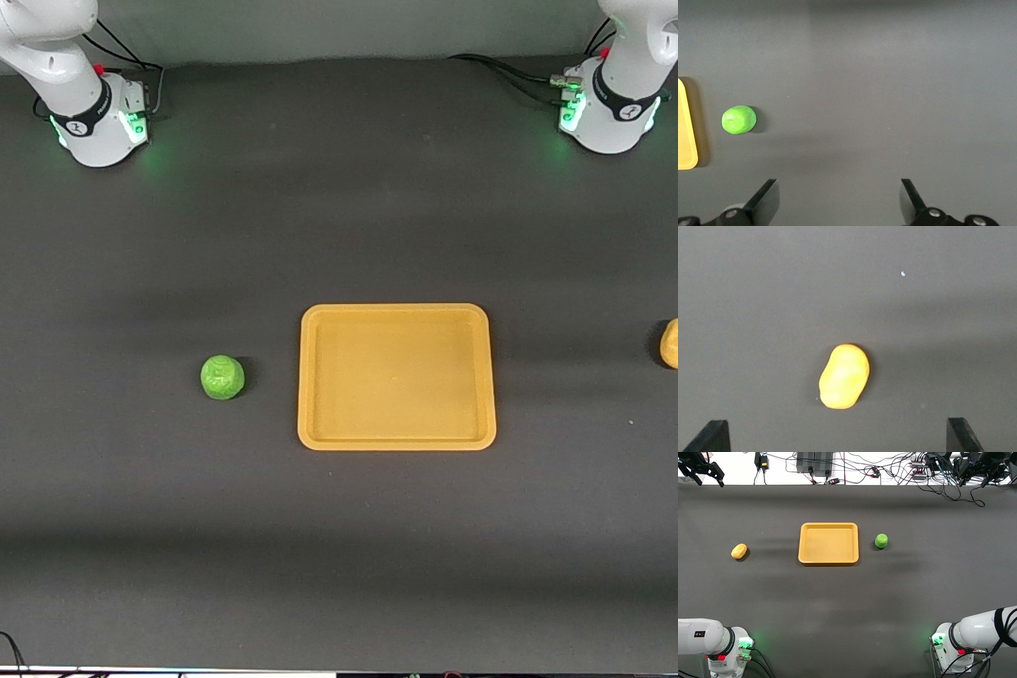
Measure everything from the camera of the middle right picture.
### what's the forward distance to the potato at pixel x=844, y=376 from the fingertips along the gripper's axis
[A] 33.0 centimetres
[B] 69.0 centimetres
A

